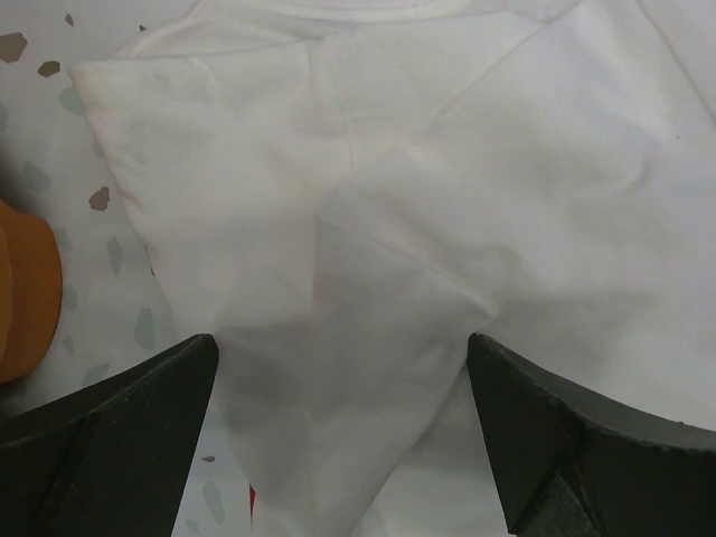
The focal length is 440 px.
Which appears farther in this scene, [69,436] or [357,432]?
[357,432]

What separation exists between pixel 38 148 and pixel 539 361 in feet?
0.712

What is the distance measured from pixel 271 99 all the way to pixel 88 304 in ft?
0.376

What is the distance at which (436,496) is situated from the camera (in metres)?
0.160

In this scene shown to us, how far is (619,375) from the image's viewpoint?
5.76 inches

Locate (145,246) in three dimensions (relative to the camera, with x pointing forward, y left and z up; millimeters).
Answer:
(167, 85, 10)

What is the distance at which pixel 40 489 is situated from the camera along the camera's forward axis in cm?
6.7

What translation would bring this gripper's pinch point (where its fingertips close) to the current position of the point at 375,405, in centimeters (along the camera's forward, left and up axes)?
(0.4, -1.2, -2.2)

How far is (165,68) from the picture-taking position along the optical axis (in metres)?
0.157

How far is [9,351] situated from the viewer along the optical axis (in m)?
0.166

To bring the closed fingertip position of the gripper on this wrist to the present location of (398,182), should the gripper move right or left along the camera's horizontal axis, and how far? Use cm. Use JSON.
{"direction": "right", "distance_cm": 2.0}

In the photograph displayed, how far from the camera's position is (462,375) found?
0.153 meters

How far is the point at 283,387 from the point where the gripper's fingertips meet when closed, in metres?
0.028

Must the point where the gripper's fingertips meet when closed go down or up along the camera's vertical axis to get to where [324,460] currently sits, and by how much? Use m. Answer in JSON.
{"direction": "down", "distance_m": 0.043}

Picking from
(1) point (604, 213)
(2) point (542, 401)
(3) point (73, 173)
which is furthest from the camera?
(3) point (73, 173)

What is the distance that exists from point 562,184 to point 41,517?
0.512 ft

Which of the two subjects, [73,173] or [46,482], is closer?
[46,482]

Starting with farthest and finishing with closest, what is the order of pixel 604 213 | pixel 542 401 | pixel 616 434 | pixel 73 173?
pixel 73 173
pixel 604 213
pixel 542 401
pixel 616 434

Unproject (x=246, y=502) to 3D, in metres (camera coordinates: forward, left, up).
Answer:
(0.175, 0.048, -0.093)

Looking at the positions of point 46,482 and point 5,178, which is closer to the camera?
point 46,482

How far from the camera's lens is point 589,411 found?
3.21 inches

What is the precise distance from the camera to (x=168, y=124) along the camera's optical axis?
0.534ft

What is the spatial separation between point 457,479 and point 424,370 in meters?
0.045

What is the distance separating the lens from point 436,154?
0.152 metres

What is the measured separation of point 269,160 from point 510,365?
11.1cm

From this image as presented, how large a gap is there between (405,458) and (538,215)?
100mm

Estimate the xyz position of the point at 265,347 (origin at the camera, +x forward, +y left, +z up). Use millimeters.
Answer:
(156, 36, -27)
